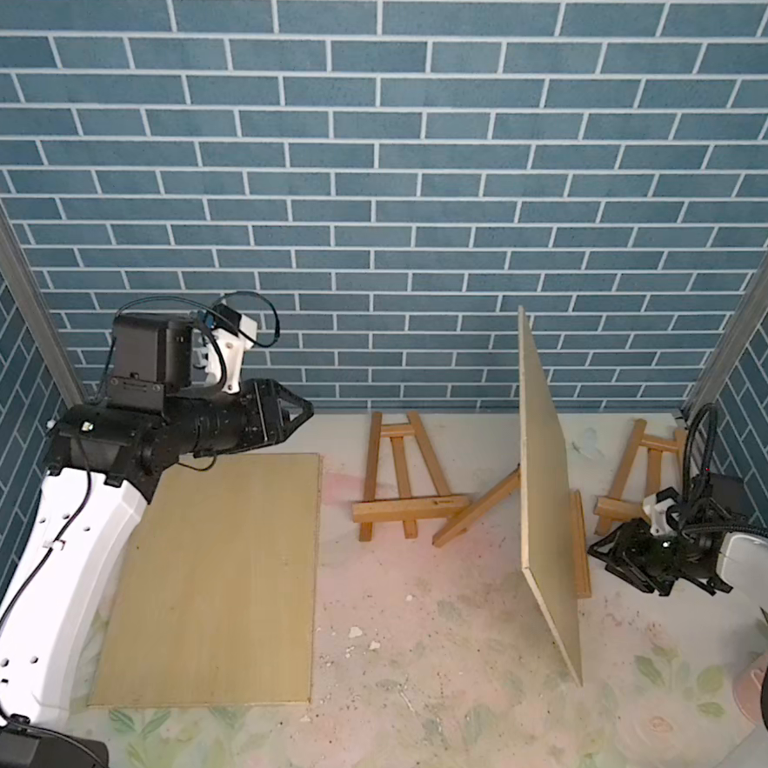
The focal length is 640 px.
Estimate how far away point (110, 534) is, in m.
0.476
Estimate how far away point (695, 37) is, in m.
0.785
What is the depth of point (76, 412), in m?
0.502
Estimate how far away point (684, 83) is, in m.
0.827
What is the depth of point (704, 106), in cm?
84.9
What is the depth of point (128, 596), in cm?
97.2
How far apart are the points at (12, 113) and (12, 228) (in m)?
0.177
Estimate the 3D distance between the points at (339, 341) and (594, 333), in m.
0.451
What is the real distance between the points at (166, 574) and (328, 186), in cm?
63.0
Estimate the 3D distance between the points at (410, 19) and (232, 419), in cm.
54.3
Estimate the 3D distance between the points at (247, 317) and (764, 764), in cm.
62.7
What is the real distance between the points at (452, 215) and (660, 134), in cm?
29.6
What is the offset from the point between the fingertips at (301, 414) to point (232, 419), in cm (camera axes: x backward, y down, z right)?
10.2, 1.4, -5.6
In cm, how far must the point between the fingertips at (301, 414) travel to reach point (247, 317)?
12.1
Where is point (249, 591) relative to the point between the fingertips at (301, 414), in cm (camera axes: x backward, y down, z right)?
-26.1, 24.7, -10.6
